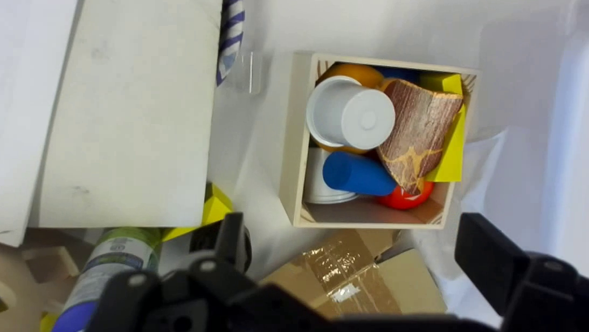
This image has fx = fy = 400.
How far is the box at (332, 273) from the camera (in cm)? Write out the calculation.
True size ≈ 16.6 cm
Edges: (265, 277), (427, 269)
Size in the image = √((427 - 265)² + (277 - 269)²) = 162 px
Depth = focal length · true size / size in the image = 400 · 16.6 / 162 = 41.0 cm
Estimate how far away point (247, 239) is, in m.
0.365
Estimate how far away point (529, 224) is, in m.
0.321
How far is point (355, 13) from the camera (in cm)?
32.3
